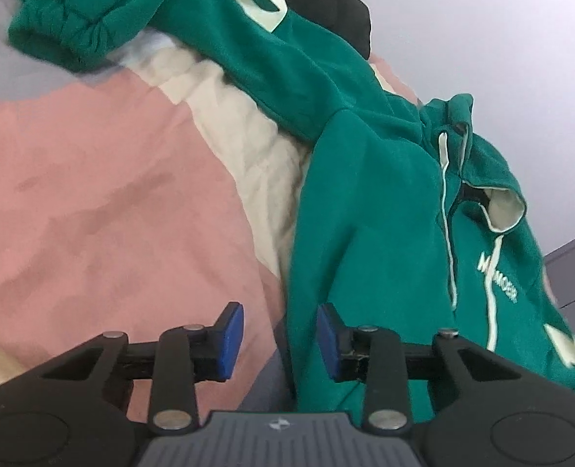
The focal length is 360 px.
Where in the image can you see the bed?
(86,212)

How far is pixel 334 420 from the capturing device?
6.3cm

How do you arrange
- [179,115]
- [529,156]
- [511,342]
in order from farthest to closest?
[529,156], [511,342], [179,115]

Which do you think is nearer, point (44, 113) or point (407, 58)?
point (44, 113)

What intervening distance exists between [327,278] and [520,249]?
1.563ft

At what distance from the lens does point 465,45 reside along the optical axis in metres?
1.204

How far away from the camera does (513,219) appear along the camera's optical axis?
0.510 meters

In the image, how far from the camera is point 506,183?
50.2 cm

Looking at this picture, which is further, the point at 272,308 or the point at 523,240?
the point at 523,240

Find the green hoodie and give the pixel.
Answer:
[379, 193]

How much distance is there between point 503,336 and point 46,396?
1.605 feet

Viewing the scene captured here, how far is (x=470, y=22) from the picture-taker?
44.70 inches

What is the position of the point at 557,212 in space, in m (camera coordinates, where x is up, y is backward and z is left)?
(0.105, -1.425, -1.319)

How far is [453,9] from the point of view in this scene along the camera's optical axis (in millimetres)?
1134

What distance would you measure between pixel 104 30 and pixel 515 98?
154.9 cm

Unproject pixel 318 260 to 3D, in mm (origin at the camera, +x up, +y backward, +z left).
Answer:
(-18, -252, -21)

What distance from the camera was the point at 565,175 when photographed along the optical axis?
130.6 cm

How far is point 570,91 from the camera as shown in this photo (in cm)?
109.0

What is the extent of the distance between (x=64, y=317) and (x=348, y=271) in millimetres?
187
